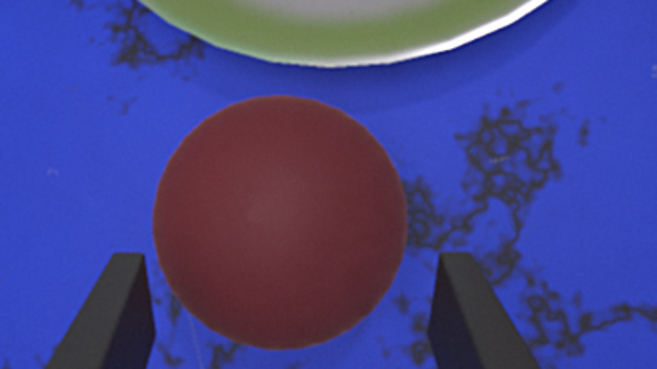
The distance from the camera to the surface at x=646, y=271 comes out to 15.2cm.
From where the picture was taken, the surface at x=89, y=55 is about 16.9cm away.
Of the ball at x=280, y=222 and the surface at x=509, y=19, nearest the camera position is the ball at x=280, y=222.
In this image, the depth of the surface at x=184, y=44 is roughly 16.7cm.
The surface at x=637, y=154 lies at roughly 15.5cm from the camera.
From the lens, the surface at x=333, y=154 is about 11.0cm away.
